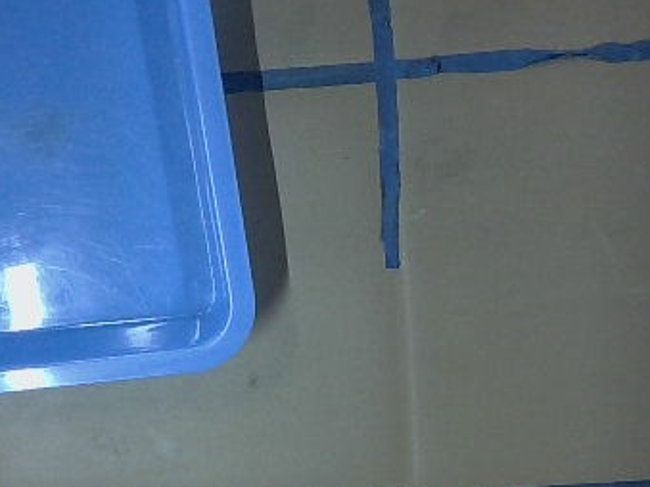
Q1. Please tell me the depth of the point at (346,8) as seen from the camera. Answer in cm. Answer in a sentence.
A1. The distance between the lens and the point at (346,8) is 44.5 centimeters.

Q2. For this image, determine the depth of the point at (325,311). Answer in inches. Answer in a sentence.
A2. From where the picture was taken, the point at (325,311) is about 18.8 inches away.

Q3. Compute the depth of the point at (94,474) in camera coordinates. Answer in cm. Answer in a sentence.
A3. The camera sees the point at (94,474) at a depth of 50.8 centimeters.

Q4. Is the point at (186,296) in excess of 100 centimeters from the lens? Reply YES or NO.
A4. NO.

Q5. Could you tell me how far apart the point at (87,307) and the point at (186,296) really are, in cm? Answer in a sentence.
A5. From the point at (87,307) to the point at (186,296) it is 5.5 centimeters.

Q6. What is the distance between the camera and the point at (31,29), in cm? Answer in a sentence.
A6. The camera sees the point at (31,29) at a depth of 45.6 centimeters.

